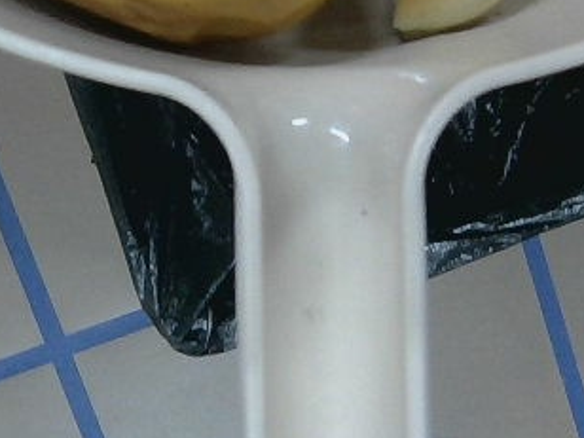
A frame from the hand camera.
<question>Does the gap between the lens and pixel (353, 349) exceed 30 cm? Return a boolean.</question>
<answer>False</answer>
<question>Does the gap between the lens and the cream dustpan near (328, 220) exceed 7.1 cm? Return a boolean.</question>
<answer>True</answer>
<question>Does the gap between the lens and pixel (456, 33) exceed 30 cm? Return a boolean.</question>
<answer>False</answer>
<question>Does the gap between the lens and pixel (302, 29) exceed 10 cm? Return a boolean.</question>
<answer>True</answer>
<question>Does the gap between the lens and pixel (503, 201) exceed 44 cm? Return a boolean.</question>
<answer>False</answer>
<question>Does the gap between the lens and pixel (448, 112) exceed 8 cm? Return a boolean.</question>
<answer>True</answer>
